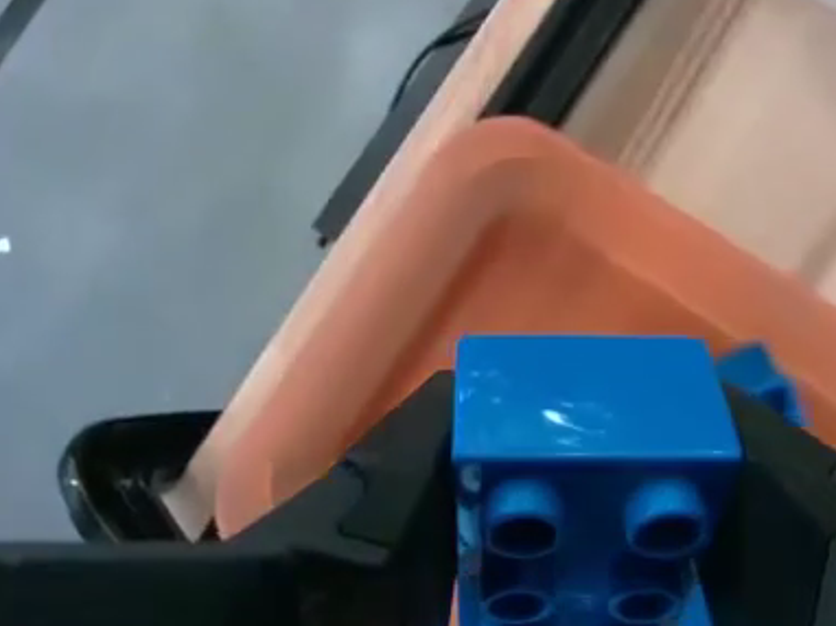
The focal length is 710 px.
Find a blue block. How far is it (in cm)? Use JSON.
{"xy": [598, 451], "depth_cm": 7.8}
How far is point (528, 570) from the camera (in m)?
0.088
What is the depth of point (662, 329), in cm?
21.9
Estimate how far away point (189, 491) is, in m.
0.231
